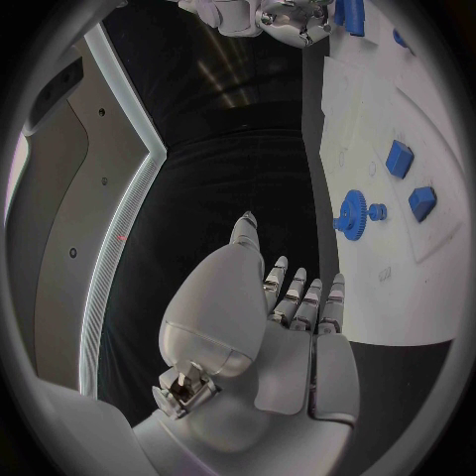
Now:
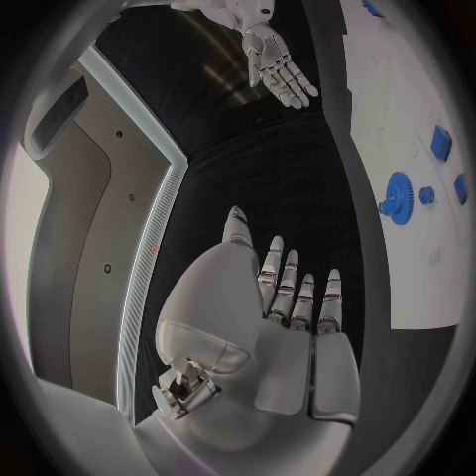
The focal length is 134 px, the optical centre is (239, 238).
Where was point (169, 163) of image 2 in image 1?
[147, 151]
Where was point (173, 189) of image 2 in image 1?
[147, 180]
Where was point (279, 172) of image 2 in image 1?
[252, 179]
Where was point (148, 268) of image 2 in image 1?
[114, 258]
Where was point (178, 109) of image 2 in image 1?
[164, 99]
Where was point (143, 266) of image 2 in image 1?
[109, 255]
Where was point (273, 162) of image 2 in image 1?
[248, 169]
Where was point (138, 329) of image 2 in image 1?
[101, 322]
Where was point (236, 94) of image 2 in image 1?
[225, 96]
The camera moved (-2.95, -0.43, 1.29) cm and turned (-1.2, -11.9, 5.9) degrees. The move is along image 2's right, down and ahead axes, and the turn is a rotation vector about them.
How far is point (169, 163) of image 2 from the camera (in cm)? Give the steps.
Match in image 1: (147, 151)
Lens distortion: too large to triangulate
Depth ≈ 169.3 cm
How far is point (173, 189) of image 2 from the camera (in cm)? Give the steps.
Match in image 1: (147, 180)
Lens distortion: too large to triangulate
Depth ≈ 165.8 cm
